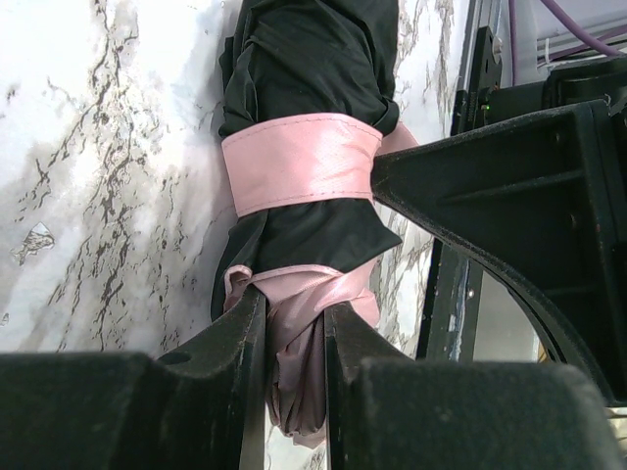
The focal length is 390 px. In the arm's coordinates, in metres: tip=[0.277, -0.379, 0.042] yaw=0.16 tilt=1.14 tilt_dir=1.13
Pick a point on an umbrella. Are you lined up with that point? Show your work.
Umbrella: at (308, 64)
Where the gripper would land if lowered straight down: (299, 287)
Error right in the image ~ -0.008 m, ignoring height (the point only appears right of the landing spot because of the viewpoint)
Error up in the image ~ 0.080 m
Image right, in the arm's axes = (cos(yaw), sin(yaw)) = (cos(0.16), sin(0.16)) = (0.987, 0.159)
Image up, in the arm's axes = (-sin(yaw), cos(yaw)) = (-0.159, 0.987)
Move = error right * image right + error up * image up = -0.008 * (0.987, 0.159) + 0.080 * (-0.159, 0.987) = (-0.021, 0.078) m
New position = tip + move = (0.277, -0.379) + (-0.021, 0.078) = (0.256, -0.301) m
Distance to move = sqrt((-0.021)**2 + 0.078**2) = 0.081 m
Lined up (within 0.02 m)? 0.081 >= 0.02, so no
